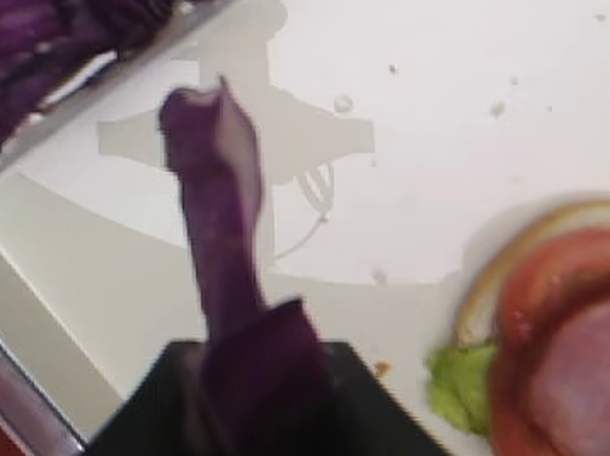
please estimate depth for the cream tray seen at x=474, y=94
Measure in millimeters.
265 millimeters
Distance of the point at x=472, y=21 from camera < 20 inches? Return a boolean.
true
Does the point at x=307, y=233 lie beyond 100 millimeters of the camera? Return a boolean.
true
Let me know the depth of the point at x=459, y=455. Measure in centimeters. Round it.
30 centimeters
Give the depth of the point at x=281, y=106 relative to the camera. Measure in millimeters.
260 millimeters
